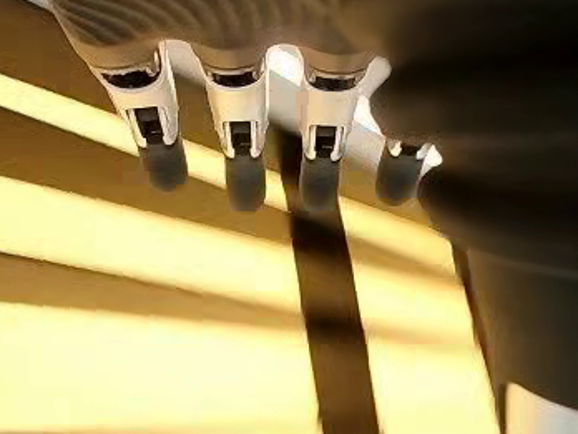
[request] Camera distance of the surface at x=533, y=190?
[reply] 0.074 m
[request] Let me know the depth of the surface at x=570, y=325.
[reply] 0.083 m
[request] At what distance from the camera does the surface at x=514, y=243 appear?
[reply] 0.080 m
